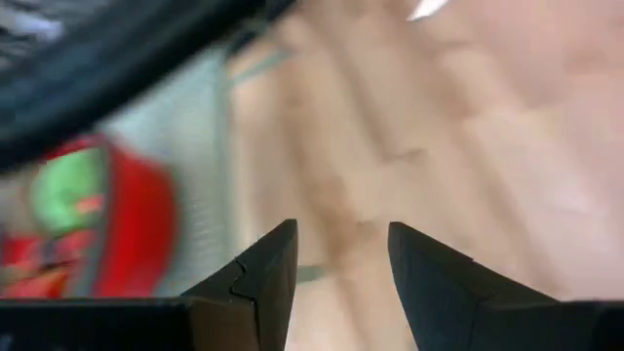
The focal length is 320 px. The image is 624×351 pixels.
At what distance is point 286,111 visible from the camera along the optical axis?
0.41m

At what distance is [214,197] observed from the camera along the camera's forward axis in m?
0.26

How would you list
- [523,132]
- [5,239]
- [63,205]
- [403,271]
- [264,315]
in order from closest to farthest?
[264,315], [403,271], [63,205], [523,132], [5,239]

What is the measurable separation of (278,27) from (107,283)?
391mm

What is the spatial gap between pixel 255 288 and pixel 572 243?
0.871 ft

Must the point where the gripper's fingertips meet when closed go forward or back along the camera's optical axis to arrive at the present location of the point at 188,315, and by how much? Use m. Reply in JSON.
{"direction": "back", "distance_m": 0.074}

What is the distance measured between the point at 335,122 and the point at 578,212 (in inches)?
9.35

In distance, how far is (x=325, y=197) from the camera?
0.36m

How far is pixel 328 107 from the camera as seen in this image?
0.38 metres

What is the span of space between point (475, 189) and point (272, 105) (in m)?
0.28

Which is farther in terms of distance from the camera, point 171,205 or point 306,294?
point 306,294

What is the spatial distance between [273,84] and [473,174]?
0.931 feet

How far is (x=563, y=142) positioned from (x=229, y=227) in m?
0.27

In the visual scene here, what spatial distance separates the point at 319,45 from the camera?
40.6 centimetres

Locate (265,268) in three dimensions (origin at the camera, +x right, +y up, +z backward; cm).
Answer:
(-1.1, -2.0, -7.1)

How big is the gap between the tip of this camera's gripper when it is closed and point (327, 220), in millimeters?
242

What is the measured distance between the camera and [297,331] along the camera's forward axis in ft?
1.12

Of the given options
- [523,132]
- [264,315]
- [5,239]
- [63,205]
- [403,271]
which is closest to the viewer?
[264,315]

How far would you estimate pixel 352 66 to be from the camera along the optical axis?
0.37m

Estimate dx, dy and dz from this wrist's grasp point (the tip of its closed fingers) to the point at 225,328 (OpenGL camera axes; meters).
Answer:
(-0.023, -0.002, 0.065)

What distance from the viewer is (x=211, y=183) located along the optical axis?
10.29 inches

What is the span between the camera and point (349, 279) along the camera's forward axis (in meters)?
0.32

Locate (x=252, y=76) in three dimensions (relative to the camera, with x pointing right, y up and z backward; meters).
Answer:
(-0.093, 0.150, -0.465)

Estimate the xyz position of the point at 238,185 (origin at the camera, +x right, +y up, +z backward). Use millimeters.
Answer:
(-106, -10, -437)

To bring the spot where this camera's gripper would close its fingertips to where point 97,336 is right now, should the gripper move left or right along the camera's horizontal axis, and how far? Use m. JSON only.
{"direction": "left", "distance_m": 0.035}

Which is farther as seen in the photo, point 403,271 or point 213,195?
point 213,195

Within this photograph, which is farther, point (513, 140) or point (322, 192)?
point (322, 192)
